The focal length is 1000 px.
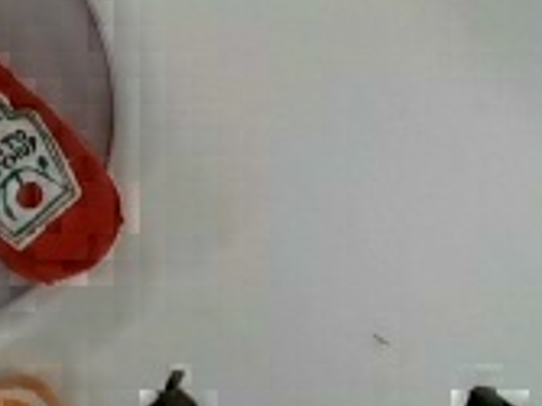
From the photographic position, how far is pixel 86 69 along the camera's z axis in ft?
1.720

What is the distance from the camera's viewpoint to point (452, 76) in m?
0.563

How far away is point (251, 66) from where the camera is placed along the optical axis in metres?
0.542

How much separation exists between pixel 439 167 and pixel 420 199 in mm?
20

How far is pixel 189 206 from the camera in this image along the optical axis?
53.8 cm

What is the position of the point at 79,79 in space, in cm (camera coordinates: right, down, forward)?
(-10.1, -6.5, 52.3)

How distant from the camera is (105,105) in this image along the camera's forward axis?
0.528 metres

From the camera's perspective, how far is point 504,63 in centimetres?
56.9

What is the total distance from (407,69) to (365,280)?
11.6 cm

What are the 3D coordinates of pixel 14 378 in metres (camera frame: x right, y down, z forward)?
(-0.136, 0.094, 0.519)

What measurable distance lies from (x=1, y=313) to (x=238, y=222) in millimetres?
137

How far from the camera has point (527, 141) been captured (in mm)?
570

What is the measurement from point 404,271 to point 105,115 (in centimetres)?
18.2

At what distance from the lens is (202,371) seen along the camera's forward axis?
1.750 feet

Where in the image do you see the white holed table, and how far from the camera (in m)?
[413, 164], 0.559 m
